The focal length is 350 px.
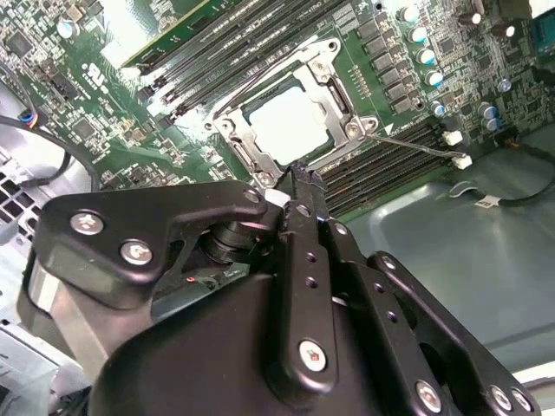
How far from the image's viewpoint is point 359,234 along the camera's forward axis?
25.5cm

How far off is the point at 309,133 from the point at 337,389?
181 millimetres

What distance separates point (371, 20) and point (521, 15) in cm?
7.6

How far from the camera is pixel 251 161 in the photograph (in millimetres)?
239

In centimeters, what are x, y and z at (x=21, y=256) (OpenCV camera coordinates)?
(-14.2, 2.8, 19.0)

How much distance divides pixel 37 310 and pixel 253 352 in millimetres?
48

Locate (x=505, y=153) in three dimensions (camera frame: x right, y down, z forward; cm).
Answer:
(15.5, -3.6, 23.1)

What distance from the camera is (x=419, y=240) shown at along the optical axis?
0.221 metres

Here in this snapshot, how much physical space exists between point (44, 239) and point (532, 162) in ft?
0.828

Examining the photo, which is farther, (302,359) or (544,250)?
(544,250)

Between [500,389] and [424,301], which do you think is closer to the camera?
[500,389]

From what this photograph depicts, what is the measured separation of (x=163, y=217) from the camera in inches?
3.25

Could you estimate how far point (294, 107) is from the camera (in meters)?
0.217

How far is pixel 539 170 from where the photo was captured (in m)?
0.203

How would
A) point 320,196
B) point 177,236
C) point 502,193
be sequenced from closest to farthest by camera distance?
point 177,236
point 320,196
point 502,193

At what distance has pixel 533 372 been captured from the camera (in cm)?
12.7

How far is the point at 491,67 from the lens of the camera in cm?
20.9

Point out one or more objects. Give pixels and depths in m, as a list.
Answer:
- silvery cover (334,87): 0.215 m
- cpu (290,121): 0.222 m
- thin locking lever (412,146): 0.231 m
